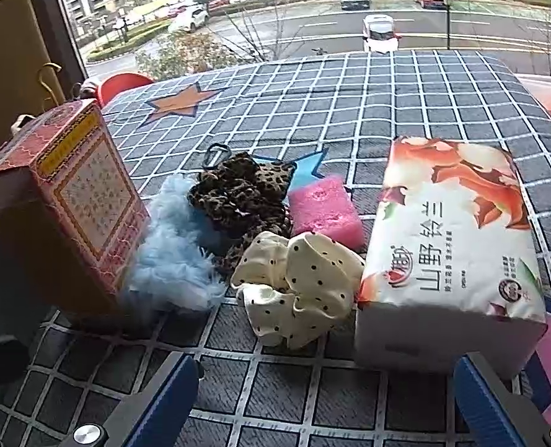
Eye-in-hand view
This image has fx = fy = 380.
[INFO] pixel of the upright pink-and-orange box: (72, 207)
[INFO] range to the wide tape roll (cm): not in view
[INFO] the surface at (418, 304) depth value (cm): 15.7
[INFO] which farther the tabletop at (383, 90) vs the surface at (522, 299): tabletop at (383, 90)
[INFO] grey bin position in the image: not in view
